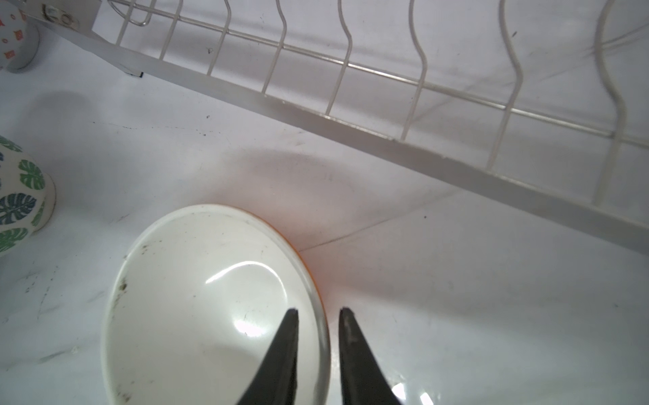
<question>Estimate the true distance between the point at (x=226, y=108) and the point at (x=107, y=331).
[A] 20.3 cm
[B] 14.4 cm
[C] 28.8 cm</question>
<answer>B</answer>
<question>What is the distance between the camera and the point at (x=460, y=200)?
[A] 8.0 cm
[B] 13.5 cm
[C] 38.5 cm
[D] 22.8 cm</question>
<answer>B</answer>
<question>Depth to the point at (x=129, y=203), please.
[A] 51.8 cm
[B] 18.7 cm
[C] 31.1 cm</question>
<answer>B</answer>
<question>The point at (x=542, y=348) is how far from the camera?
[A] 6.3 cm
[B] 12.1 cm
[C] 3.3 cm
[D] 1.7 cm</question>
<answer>B</answer>
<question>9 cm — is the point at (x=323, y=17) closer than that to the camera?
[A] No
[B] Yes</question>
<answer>A</answer>
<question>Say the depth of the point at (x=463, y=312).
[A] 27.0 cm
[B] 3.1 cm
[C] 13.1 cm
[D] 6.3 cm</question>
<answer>C</answer>
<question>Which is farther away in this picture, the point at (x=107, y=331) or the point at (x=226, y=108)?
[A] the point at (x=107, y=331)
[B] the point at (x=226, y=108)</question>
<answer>B</answer>
